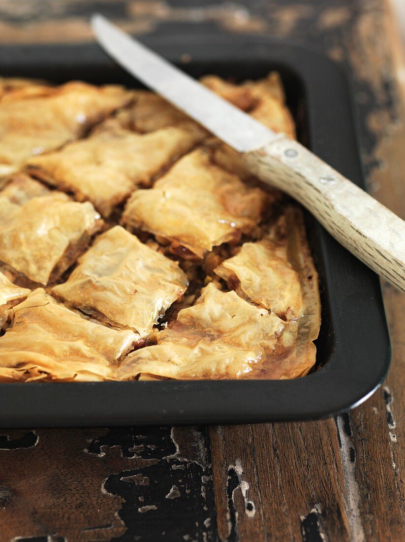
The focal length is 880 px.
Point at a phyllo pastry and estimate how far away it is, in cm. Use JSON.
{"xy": [220, 343], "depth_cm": 38.4}
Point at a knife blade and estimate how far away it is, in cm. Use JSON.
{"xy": [182, 89], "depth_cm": 47.2}
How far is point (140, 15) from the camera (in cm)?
61.0
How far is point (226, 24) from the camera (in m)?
0.605
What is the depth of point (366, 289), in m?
0.391
